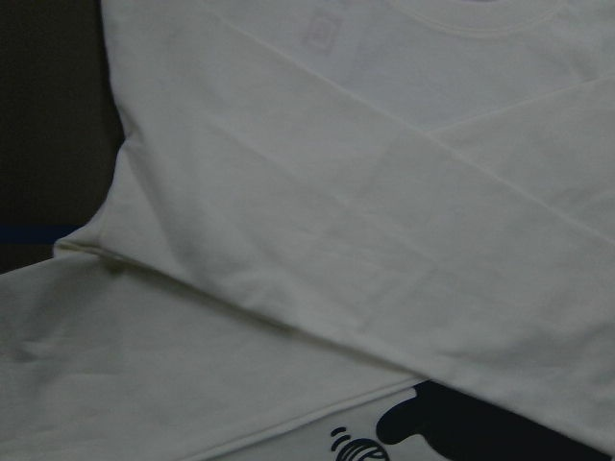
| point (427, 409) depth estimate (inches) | 9.7 |
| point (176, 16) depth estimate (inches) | 10.3 |
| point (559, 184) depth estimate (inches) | 11.5 |
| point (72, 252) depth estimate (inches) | 8.9 |
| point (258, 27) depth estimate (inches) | 10.7 |
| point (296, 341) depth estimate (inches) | 9.4 |
